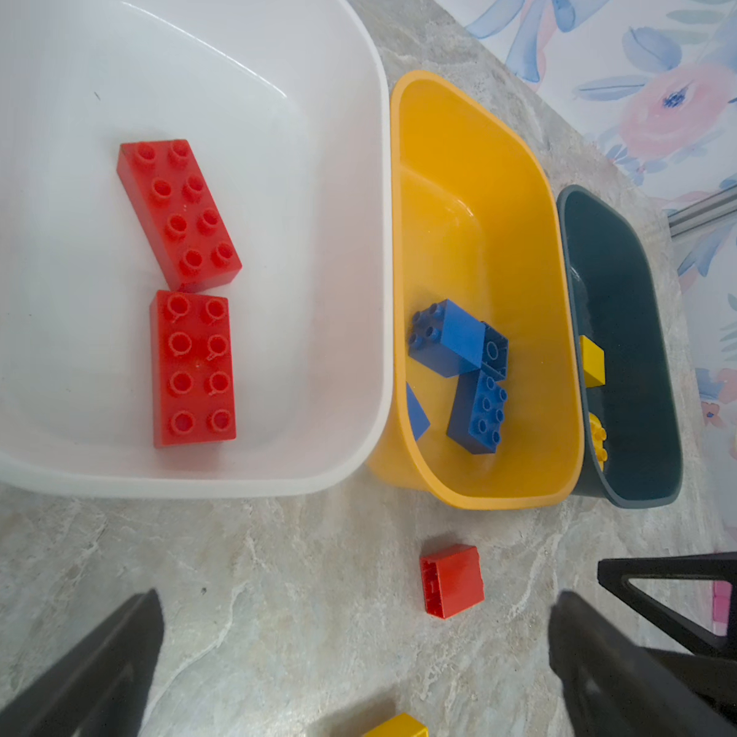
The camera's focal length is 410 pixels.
Query: Is the yellow lego at (595, 362) on the gripper's right or left side? Tell me briefly.
Result: Should be right.
Query: How far is the yellow lego at (595, 362) from me, looking through this camera? Tell me briefly.
Result: Roughly 37 cm.
Query: What depth does the camera see the square red lego at (452, 577) at? Tell me briefly.
Result: That's 26 cm.
Query: What is the depth gap between the gripper fingertips and the white container at (22, 280), along the approach direction only? Tell me briefly.
Result: Estimated 11 cm.
Query: Please report the left/right offset of the white container at (22, 280) from the gripper. Tell me briefly.
Result: Roughly 13 cm to the left.
Query: The square red lego at (452, 577) is on the left or the right of the end effector? Tell me briefly.
Result: The answer is right.
